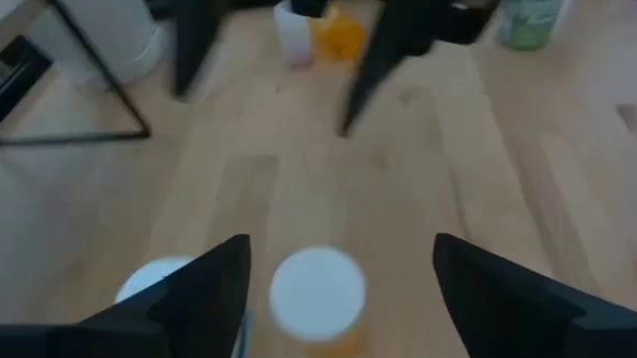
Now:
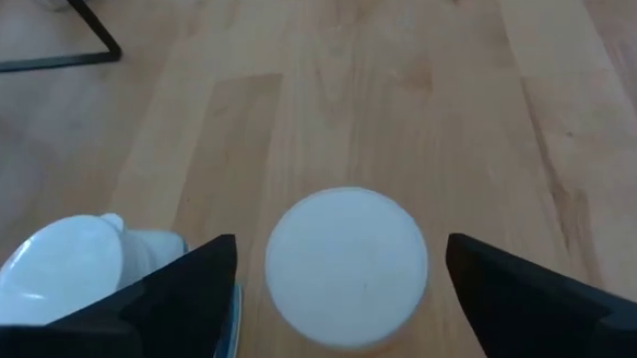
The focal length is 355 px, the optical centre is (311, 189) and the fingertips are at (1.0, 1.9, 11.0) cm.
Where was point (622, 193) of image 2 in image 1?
[512, 244]
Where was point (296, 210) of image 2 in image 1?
[287, 263]
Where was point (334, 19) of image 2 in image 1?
[319, 113]
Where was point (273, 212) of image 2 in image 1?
[272, 262]
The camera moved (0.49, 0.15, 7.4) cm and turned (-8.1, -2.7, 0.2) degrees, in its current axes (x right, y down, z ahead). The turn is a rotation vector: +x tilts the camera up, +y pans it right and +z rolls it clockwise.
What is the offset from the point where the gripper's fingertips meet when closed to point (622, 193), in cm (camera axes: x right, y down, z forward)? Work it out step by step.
In image 1: (512, 244)
Lens distortion: small
Without the rotation = (512, 244) rotated by (8.1, 2.7, -0.2) degrees = (532, 193)
Shift in x = 532 - 622 = -90 px
Pixels from centre = 532 - 311 = 221 px
Depth = (focal length * move right - pixels from centre * move ahead) / shift = (355 * 0.49 - 221 * 7.4) / (-90) = (173.95 - 1635.4) / (-90) = -1461.45 / (-90) = 16.2 cm
Right of the camera: about 14.4 cm
Down from the camera: about 0.2 cm
Offset = (right, down, depth) - fingertips = (14.4, 0.2, 16.2) - (1.0, 1.9, 11.0) = (13.4, -1.7, 5.2) cm
Would the fingertips close on that exact spot? no
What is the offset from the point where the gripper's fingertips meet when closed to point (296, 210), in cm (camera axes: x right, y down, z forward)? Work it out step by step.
In image 1: (287, 263)
Lens distortion: small
Without the rotation = (287, 263) rotated by (8.1, 2.7, -0.2) degrees = (304, 212)
Shift in x = 304 - 296 = 8 px, too small to triangulate
Estimated depth: about 10.7 cm
Right of the camera = (x - centre x) * depth / focal length = (296 - 311) * 10.7 / 355 = -0.5 cm
Down from the camera = (y - centre y) * depth / focal length = (210 - 189) * 10.7 / 355 = 0.6 cm
Offset = (right, down, depth) - fingertips = (-0.5, 0.6, 10.7) - (1.0, 1.9, 11.0) = (-1.5, -1.3, -0.3) cm
Would the fingertips close on that exact spot? maybe
